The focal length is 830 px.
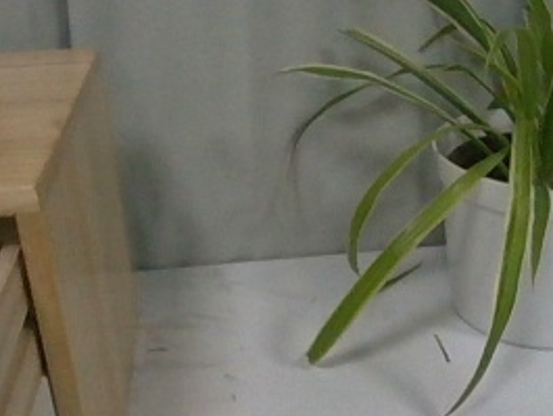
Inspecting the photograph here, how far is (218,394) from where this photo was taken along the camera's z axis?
22.30 inches

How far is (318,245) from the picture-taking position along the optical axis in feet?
2.44

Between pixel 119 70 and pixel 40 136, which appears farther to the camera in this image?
pixel 119 70

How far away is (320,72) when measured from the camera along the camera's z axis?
0.65 m

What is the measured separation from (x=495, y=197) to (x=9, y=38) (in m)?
0.36

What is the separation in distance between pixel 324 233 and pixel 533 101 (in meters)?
0.23

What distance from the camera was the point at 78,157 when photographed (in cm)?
46.0

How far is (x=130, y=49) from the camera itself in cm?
64.3

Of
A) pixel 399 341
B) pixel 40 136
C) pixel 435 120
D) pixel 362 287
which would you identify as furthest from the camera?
pixel 435 120

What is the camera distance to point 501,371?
1.896 feet

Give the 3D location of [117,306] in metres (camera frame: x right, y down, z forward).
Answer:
(-0.104, 0.065, 0.545)

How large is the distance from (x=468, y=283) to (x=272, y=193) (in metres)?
0.19

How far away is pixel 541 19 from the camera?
1.875ft

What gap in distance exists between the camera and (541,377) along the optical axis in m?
0.57

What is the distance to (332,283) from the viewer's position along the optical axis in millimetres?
707

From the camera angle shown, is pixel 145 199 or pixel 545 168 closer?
pixel 545 168

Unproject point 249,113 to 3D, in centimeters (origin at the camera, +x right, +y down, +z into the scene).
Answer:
(-2.1, -7.3, 67.9)

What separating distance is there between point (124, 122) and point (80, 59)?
0.365ft

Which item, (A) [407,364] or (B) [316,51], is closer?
(A) [407,364]

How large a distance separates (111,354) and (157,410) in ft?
0.24

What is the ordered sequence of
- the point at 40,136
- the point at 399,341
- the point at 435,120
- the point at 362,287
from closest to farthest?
the point at 40,136 → the point at 362,287 → the point at 399,341 → the point at 435,120

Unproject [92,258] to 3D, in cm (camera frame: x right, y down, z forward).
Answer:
(-10.3, 2.9, 46.9)

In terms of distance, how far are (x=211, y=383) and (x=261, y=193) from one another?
193mm
